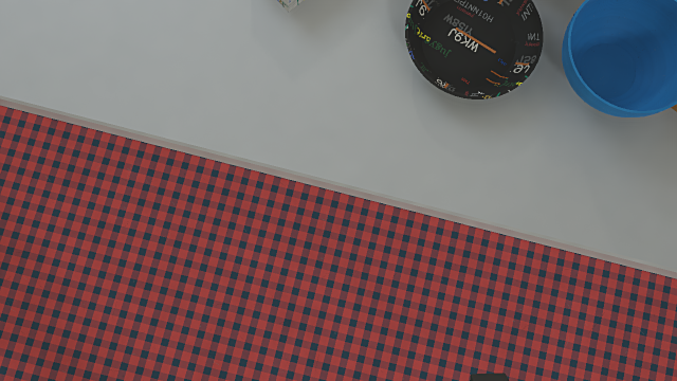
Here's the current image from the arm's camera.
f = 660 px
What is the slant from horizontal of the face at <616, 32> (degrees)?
41 deg.

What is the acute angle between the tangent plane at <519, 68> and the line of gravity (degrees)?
39 deg.

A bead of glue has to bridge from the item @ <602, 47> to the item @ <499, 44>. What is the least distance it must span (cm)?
1.4 cm.

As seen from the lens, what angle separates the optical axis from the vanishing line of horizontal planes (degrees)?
80 deg.

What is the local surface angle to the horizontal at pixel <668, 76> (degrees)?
56 deg.

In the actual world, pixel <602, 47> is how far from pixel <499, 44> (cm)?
7.8 cm.

